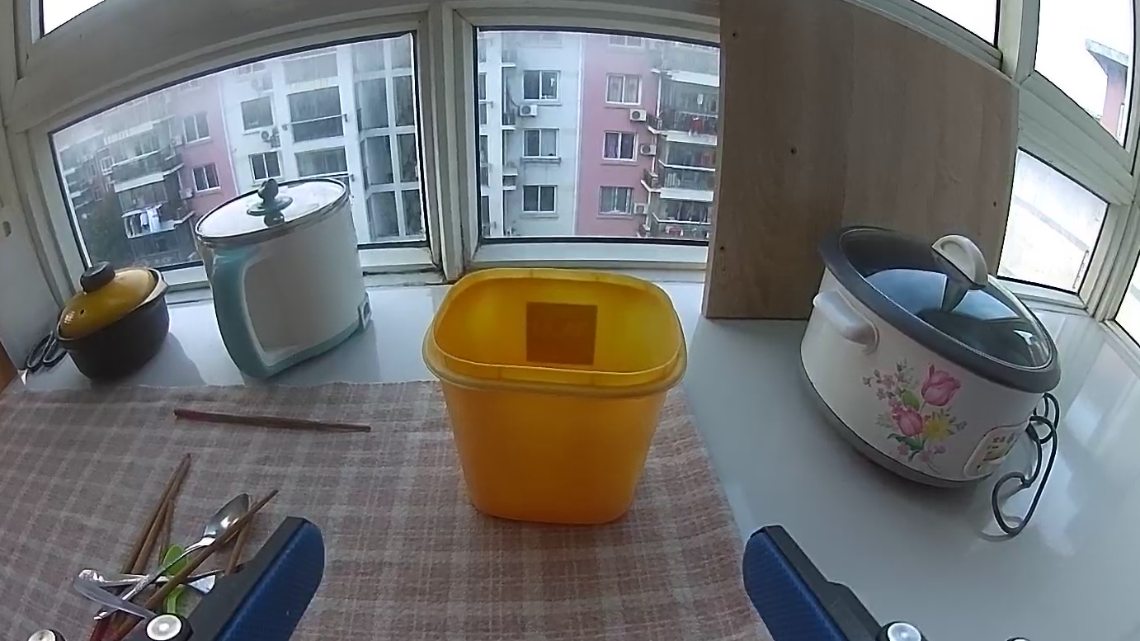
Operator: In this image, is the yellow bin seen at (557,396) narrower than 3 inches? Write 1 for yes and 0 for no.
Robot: 0
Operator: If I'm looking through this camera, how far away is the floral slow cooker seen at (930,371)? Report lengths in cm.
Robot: 28.9 centimeters
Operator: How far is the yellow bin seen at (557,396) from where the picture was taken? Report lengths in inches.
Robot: 9.9 inches
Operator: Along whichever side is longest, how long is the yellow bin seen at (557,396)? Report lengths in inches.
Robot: 6.7 inches
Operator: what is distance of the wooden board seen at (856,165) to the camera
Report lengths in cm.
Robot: 47.6 centimeters
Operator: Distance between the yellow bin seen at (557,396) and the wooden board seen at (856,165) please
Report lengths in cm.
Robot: 51.1 centimeters
